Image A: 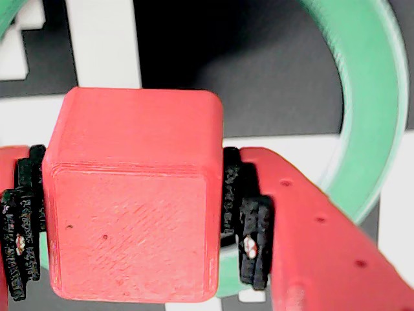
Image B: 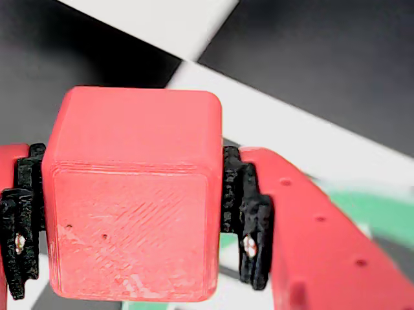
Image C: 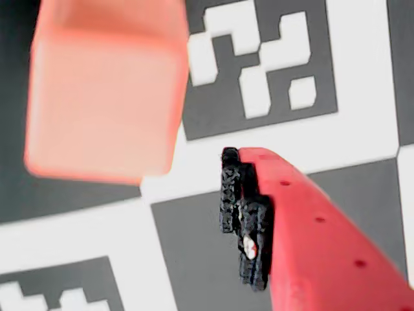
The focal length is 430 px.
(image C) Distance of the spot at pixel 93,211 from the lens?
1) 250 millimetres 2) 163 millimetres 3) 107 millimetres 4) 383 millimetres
3) 107 millimetres
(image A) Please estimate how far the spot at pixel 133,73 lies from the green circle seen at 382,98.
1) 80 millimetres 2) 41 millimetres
2) 41 millimetres
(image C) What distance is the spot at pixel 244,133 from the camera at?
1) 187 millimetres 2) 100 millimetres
2) 100 millimetres
